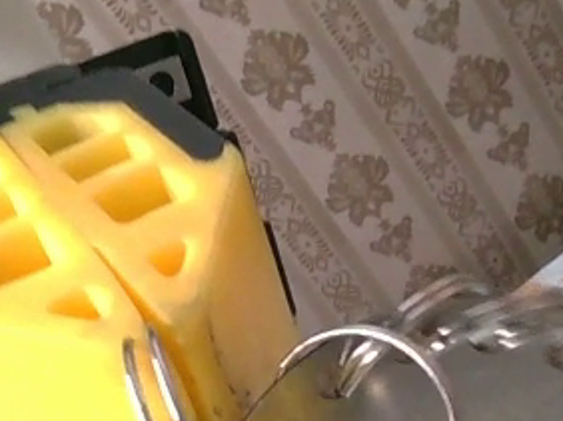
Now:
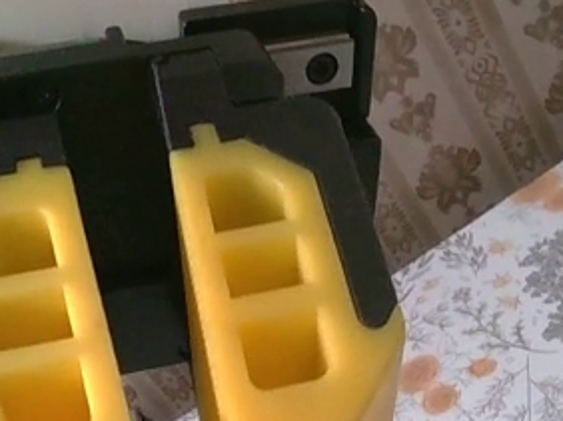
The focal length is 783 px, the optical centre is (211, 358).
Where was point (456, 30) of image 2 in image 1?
[424, 157]
